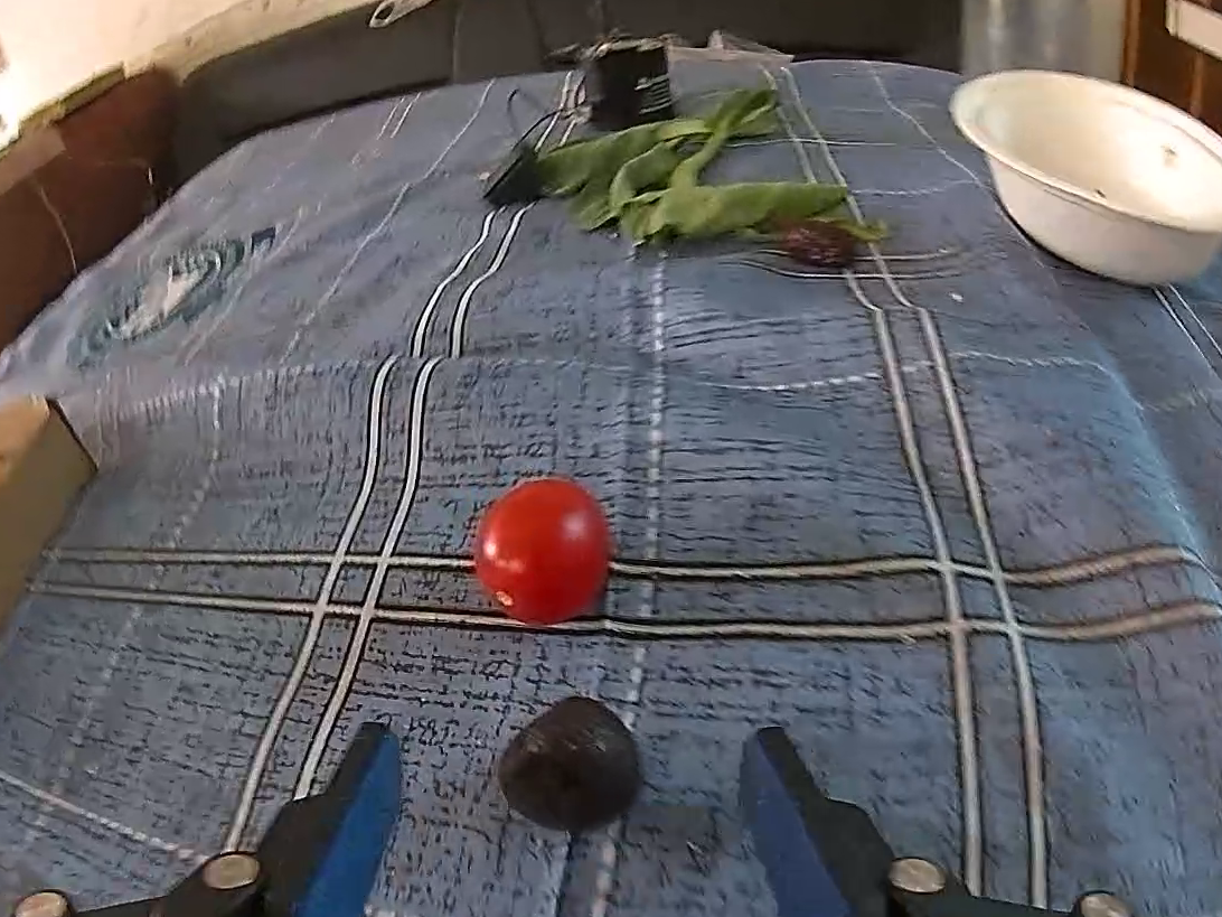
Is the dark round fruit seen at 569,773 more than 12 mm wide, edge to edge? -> Yes
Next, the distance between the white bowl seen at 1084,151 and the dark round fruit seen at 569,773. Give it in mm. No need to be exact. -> In the real scene, the white bowl seen at 1084,151 and the dark round fruit seen at 569,773 are separated by 359 mm, point to point.
